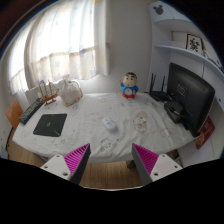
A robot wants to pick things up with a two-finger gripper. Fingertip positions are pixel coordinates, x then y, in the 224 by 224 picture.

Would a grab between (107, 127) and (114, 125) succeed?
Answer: No

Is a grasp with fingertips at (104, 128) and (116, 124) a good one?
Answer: Yes

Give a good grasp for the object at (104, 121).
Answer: [[105, 129], [117, 125]]

